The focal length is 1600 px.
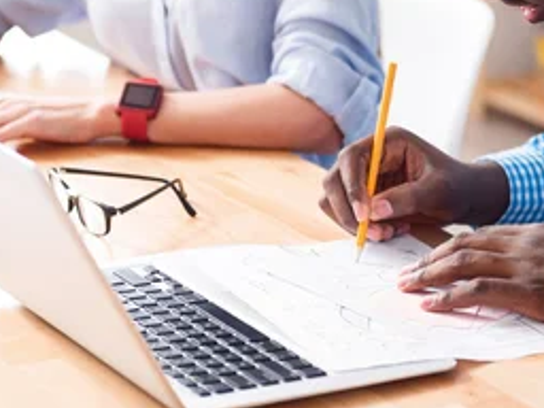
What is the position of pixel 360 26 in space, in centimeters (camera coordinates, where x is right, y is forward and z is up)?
(10, 190, 21)

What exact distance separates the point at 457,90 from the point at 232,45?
301mm

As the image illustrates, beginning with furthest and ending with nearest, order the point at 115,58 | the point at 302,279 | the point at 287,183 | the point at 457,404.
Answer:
the point at 115,58
the point at 287,183
the point at 302,279
the point at 457,404

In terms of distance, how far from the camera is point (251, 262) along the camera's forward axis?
4.61ft

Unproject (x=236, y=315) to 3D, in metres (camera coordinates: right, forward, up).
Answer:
(-0.03, 1.28, -0.09)

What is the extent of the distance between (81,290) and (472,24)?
1.03m

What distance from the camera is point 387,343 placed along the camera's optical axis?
1.24 m

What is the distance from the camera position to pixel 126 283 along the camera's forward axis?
134 centimetres

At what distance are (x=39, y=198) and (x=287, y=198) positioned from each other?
540 millimetres

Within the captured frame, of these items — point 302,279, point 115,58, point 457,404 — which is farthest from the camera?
point 115,58

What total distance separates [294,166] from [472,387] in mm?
572

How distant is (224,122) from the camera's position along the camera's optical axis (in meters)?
1.76

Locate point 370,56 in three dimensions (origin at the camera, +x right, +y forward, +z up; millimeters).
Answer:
(119, 1923, 178)

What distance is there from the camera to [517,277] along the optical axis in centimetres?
130

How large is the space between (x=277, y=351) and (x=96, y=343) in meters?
0.14

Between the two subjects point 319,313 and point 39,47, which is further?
point 39,47

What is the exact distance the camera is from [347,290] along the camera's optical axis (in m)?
1.35

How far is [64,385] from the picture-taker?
1.19m

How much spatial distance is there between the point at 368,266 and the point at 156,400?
12.5 inches

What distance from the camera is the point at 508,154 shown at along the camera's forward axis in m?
1.71

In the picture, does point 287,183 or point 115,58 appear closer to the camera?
point 287,183

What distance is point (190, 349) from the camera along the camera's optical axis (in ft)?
3.99

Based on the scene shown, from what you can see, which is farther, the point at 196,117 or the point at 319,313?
the point at 196,117
